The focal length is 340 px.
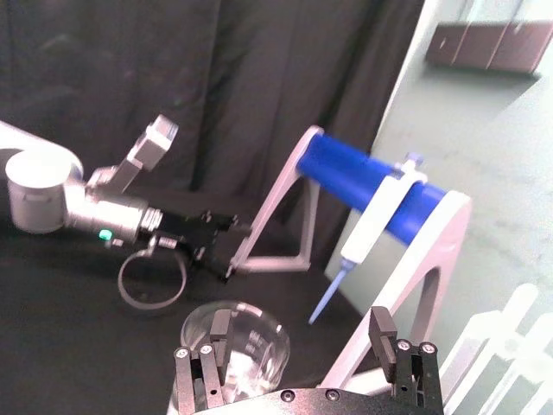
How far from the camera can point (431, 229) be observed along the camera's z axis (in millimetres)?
343

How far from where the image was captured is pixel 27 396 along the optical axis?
0.32 metres

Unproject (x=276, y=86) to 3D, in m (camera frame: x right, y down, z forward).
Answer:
(0.000, -0.308, 0.856)

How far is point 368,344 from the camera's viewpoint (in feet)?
1.22

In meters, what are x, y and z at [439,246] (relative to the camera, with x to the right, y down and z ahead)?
(0.168, 0.040, 0.348)

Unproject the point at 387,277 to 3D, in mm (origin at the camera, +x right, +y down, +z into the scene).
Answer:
(303, 189, 922)

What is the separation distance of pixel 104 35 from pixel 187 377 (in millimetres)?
765

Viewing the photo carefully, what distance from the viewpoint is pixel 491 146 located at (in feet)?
2.33

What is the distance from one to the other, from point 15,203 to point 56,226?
0.163ft

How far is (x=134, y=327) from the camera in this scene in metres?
0.43

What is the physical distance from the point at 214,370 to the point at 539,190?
2.358ft

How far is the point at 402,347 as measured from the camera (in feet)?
0.46

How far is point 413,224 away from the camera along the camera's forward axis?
37.3 cm

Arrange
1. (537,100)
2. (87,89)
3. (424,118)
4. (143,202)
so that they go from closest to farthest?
(143,202) → (537,100) → (87,89) → (424,118)

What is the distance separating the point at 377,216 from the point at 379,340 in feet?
0.81

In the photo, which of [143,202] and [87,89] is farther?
[87,89]

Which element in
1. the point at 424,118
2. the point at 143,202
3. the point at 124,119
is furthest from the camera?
the point at 424,118

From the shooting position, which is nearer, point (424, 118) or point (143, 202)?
point (143, 202)

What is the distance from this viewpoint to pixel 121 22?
686 millimetres

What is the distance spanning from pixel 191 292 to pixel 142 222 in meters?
0.15

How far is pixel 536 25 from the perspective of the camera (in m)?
0.62

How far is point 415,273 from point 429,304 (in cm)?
9.3

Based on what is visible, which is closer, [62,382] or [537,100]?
[62,382]
